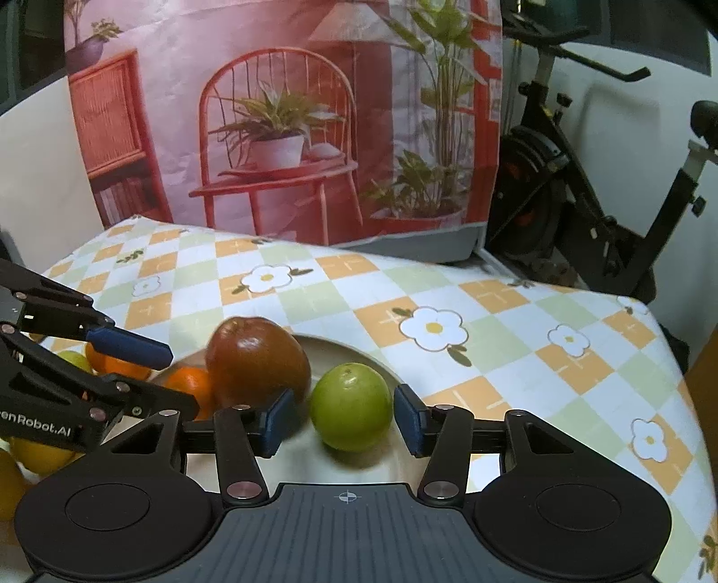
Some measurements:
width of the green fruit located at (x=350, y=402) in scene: 4.3 cm
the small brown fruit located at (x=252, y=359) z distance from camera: 17.0 cm
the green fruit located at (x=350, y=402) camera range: 15.6 cm
